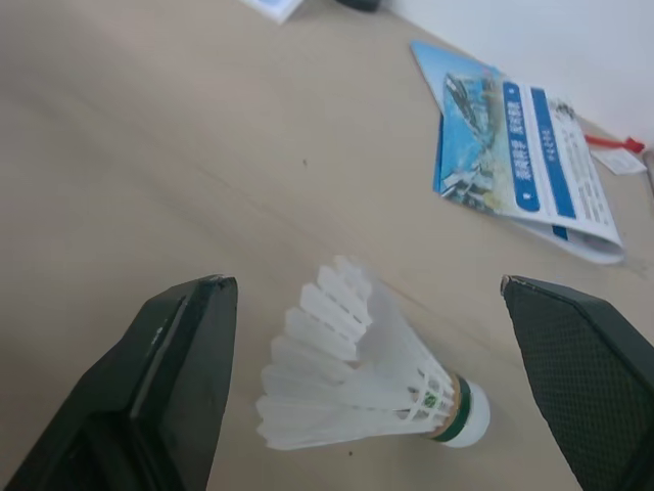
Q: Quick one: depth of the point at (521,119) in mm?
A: 351
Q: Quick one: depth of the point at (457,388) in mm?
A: 156
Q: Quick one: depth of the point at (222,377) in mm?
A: 85
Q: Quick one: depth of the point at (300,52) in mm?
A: 332
